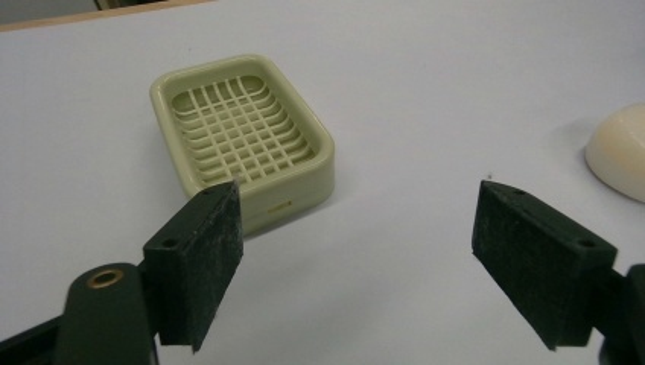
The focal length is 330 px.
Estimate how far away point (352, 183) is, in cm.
21.0
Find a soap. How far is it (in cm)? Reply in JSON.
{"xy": [619, 152], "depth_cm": 20.0}
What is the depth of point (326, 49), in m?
0.310
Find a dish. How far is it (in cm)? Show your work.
Location: (244, 137)
Edges: (175, 167), (312, 113)
Size in pixels = √((312 - 175)² + (167 - 113)²) = 147 px
Physical size ≈ 8.4 cm
Distance from the camera = focal length × physical size / size in pixels = 330 × 8.4 / 147 = 18.9 cm
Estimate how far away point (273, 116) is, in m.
0.220
